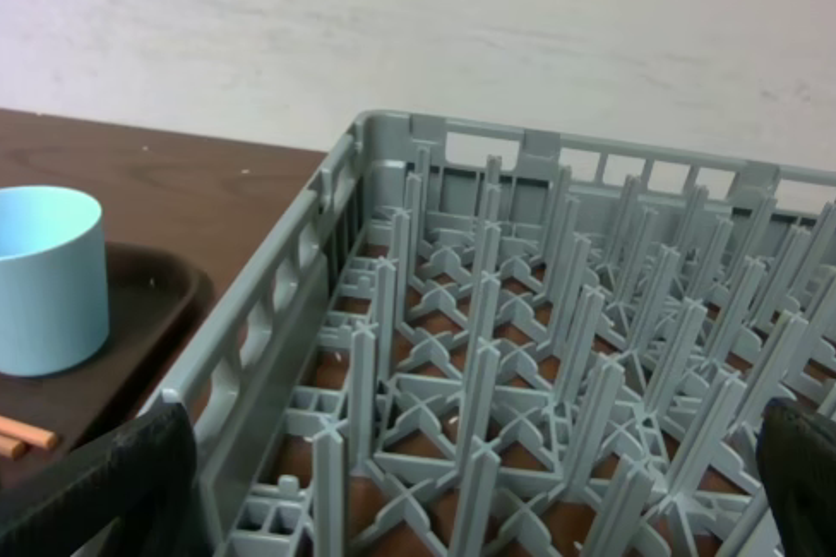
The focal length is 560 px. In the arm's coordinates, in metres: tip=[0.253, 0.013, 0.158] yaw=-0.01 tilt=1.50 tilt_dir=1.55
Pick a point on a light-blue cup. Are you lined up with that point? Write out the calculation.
Light-blue cup: pixel (19, 275)
Going straight down, the gripper lands: below the image
Offset right in the image: about -0.209 m
Offset up in the image: about 0.152 m
Image right, in the arm's axes = (cos(yaw), sin(yaw)) = (cos(-0.01), sin(-0.01)) = (1.000, -0.010)
Image up, in the arm's axes = (-sin(yaw), cos(yaw)) = (0.010, 1.000)
Move = offset right * image right + offset up * image up = -0.209 * (1.000, -0.010) + 0.152 * (0.010, 1.000) = (-0.207, 0.154) m
Goal = tip + move = (0.253, 0.013) + (-0.207, 0.154) = (0.046, 0.167) m
Distance to move = sqrt((-0.207)^2 + 0.154^2) = 0.258 m
Lined up (within 0.02 m)? 0.258 >= 0.02, so no
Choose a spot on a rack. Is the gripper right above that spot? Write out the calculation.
Rack: pixel (621, 335)
Going straight down, the gripper lands: below the image
Offset right in the image: about 0.113 m
Offset up in the image: about 0.238 m
Image right, in the arm's axes = (cos(yaw), sin(yaw)) = (cos(-0.01), sin(-0.01)) = (1.000, -0.010)
Image up, in the arm's axes = (-sin(yaw), cos(yaw)) = (0.010, 1.000)
Move = offset right * image right + offset up * image up = 0.113 * (1.000, -0.010) + 0.238 * (0.010, 1.000) = (0.115, 0.237) m
Goal = tip + move = (0.253, 0.013) + (0.115, 0.237) = (0.368, 0.250) m
Distance to move = sqrt(0.115^2 + 0.237^2) = 0.263 m
Lined up (within 0.02 m)? 0.263 >= 0.02, so no
